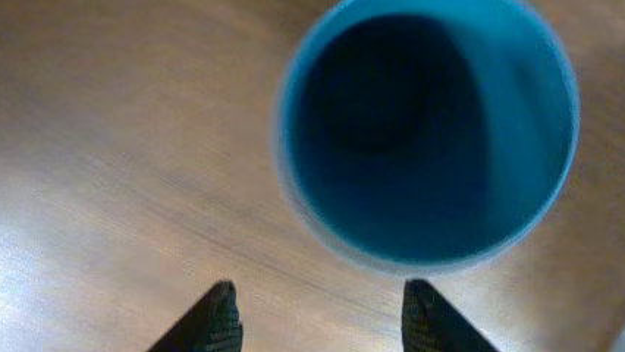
[request] Fingertips: closer than 0.39 m to the blue cup?
A) Yes
B) No
[reply] A
